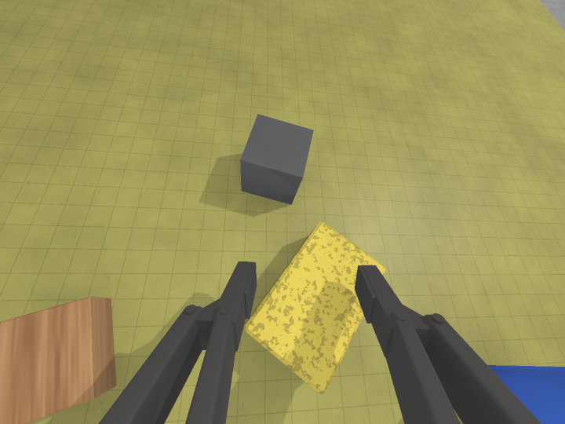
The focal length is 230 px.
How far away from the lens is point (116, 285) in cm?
16.3

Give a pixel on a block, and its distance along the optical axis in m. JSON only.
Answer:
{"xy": [275, 159], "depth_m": 0.169}

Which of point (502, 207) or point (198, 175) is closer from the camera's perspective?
point (198, 175)

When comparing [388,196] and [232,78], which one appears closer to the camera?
[388,196]

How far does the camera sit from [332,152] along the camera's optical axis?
0.781ft

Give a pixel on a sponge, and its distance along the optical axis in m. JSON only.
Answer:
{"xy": [313, 307], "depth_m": 0.144}

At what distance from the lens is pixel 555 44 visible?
40.5 cm

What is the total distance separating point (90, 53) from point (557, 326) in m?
0.512

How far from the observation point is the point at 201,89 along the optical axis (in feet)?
0.808

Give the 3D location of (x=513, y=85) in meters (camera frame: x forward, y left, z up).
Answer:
(0.335, -0.332, 0.181)

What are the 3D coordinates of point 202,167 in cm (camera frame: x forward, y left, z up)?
(21.0, 7.2, 4.0)

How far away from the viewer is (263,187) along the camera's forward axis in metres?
0.191

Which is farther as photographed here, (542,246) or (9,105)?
(542,246)

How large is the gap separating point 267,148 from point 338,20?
0.297m

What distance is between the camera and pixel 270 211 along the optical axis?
0.664 feet

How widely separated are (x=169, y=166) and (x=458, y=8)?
1.816 feet

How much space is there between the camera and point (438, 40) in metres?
0.354

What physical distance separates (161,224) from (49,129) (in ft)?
0.446

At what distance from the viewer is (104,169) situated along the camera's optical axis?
0.642 feet
